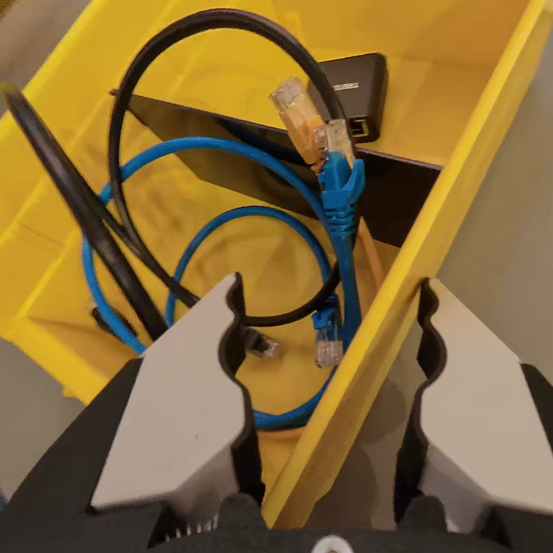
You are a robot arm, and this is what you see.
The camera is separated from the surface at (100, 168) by 9 in.
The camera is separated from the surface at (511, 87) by 5 in.
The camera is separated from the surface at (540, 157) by 7 in.
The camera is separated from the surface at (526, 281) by 6 in.
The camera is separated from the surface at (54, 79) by 8 in.
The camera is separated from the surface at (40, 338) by 8 in.
